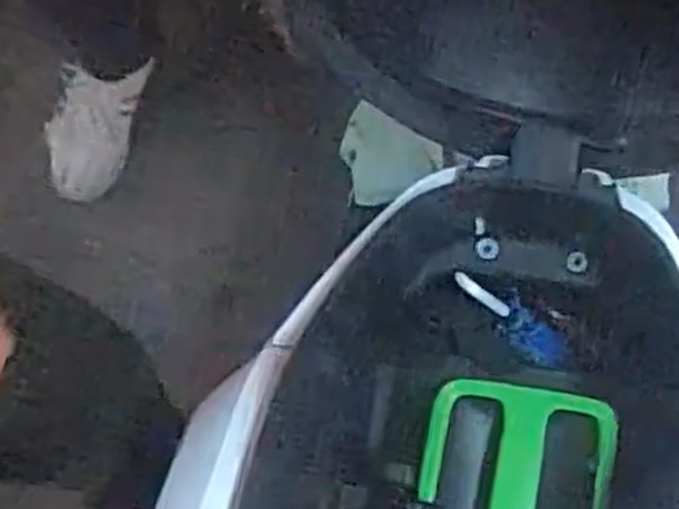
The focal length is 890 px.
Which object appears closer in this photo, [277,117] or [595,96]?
[595,96]

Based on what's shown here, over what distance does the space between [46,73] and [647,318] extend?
926mm

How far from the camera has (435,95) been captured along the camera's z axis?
2.173 feet

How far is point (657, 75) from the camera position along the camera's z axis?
57.9 centimetres

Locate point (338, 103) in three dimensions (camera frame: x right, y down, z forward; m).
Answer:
(0.006, -0.209, 1.278)

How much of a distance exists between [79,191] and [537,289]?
0.814 metres

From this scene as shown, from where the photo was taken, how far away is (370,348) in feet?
2.482

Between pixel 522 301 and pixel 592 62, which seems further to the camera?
pixel 522 301

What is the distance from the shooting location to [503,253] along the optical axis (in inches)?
29.39

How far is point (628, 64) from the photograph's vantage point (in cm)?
58.0

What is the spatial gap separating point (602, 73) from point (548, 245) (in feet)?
0.578

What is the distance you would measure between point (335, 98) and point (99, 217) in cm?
38.5

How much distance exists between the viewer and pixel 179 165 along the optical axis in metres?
1.351

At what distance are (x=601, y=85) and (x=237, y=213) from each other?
81.8cm

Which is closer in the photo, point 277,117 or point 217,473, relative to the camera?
point 217,473

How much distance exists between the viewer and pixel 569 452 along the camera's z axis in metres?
0.632

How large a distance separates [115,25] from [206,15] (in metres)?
0.123

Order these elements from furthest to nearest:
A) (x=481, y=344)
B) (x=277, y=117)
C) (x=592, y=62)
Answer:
(x=277, y=117)
(x=481, y=344)
(x=592, y=62)

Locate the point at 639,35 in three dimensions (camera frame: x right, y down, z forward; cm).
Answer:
(19.2, -14.1, 55.3)

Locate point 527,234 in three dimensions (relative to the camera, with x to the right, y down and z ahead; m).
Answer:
(0.159, -0.017, 0.728)

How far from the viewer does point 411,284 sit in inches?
29.79

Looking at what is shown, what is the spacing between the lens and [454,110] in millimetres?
674

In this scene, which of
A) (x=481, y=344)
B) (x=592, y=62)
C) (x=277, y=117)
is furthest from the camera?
(x=277, y=117)
